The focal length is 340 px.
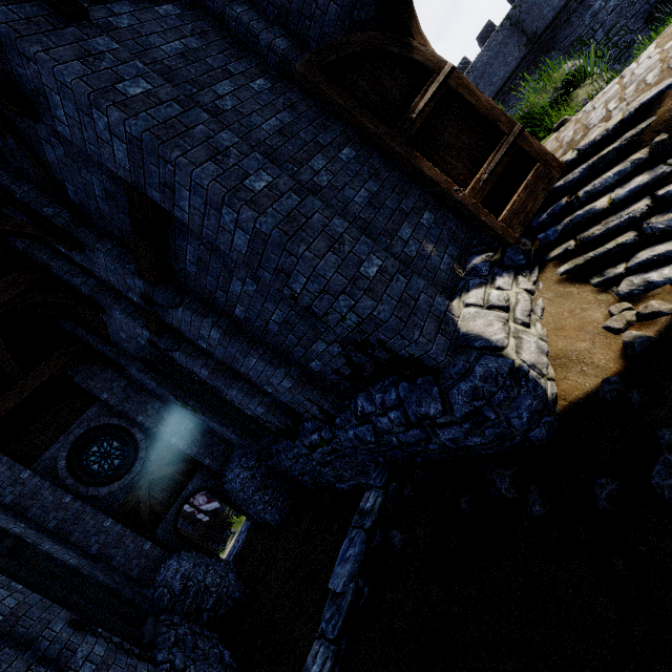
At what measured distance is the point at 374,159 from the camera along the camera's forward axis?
508 centimetres

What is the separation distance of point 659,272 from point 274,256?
3977mm

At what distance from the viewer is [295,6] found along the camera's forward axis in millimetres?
4684

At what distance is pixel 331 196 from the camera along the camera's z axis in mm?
4340

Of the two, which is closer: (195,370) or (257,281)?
(257,281)

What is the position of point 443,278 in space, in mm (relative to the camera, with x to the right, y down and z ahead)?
(1474, -784, 4602)

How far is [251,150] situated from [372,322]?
230 cm

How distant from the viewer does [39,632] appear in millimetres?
4887

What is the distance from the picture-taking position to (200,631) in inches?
309

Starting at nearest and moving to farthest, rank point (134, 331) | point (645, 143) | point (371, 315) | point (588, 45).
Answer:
point (371, 315)
point (645, 143)
point (134, 331)
point (588, 45)

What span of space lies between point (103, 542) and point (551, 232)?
47.9ft

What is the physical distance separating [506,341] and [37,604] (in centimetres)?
802

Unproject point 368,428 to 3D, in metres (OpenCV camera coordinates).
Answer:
(0.50, 1.45, 5.24)

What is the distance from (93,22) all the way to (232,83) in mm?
1558

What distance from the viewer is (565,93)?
26.2ft

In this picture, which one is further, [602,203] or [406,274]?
[602,203]

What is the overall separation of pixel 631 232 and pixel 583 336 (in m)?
1.35

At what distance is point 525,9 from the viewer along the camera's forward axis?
860 inches

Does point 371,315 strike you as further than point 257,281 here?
No

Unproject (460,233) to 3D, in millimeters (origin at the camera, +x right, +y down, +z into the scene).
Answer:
(1933, -1590, 5219)

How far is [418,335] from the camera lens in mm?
3580

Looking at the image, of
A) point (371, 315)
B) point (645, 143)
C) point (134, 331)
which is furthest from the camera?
point (134, 331)

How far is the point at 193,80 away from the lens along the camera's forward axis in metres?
4.17
